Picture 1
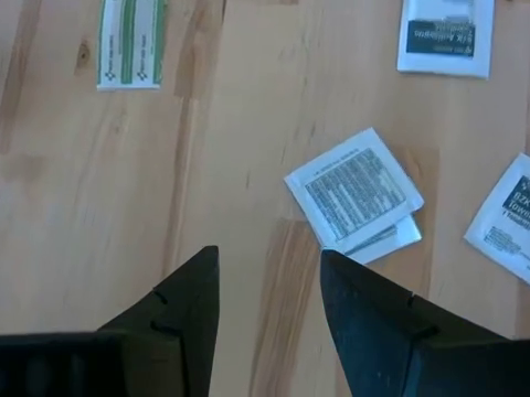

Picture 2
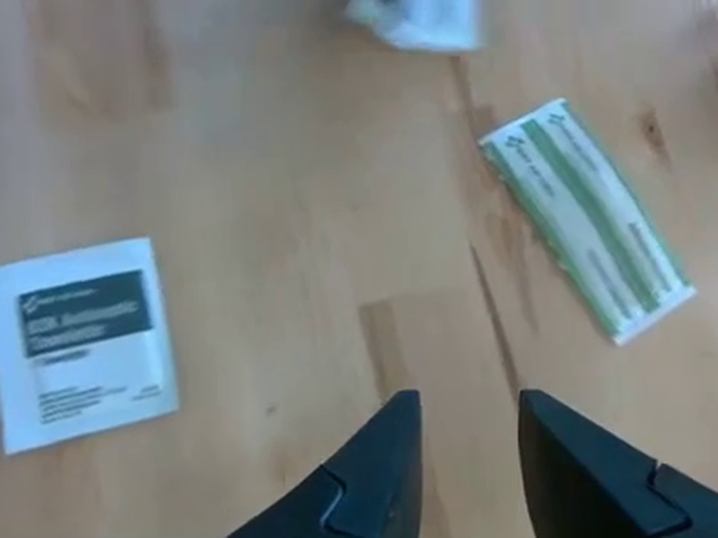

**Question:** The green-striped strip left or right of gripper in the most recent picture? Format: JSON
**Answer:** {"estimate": "right"}

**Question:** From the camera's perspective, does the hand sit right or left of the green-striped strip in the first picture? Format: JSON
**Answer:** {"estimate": "right"}

